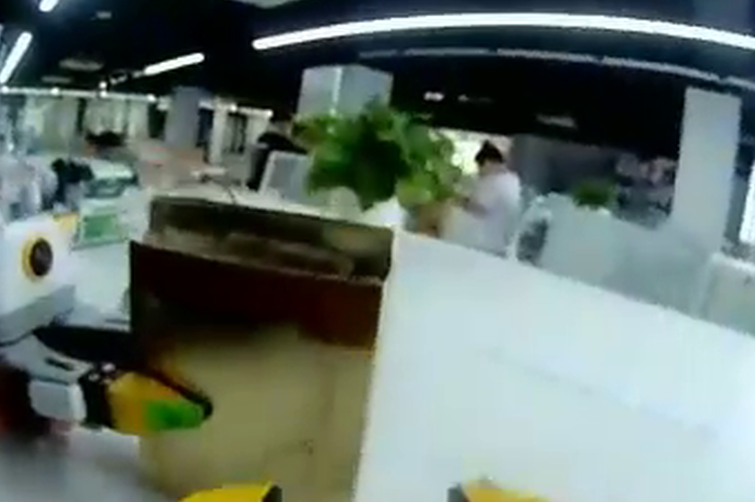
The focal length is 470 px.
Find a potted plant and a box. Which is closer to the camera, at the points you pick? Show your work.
Potted plant: at (380, 154), depth ≈ 92.1 cm
Box: at (258, 303), depth ≈ 20.3 cm
Depths: 20.3 < 92.1
Closer to the camera: box
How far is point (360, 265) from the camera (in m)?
0.20
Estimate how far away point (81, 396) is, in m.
0.21
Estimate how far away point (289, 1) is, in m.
3.84
